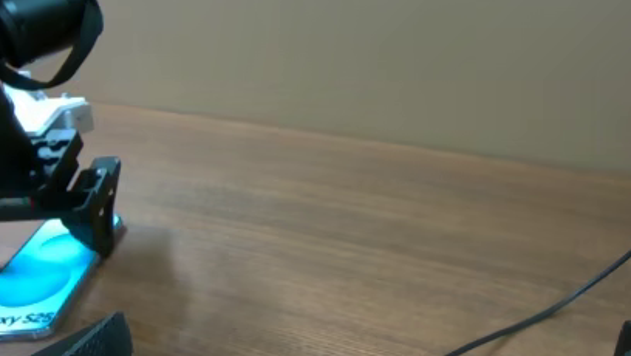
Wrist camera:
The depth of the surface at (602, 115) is 0.531 m.
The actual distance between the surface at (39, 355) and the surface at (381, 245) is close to 0.377 m.
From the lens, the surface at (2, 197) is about 0.339 m away.
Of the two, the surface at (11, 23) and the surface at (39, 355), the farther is the surface at (11, 23).
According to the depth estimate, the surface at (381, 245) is 0.442 m from the camera.
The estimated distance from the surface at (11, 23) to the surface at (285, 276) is 0.248 m.
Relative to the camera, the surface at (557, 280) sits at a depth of 0.388 m.
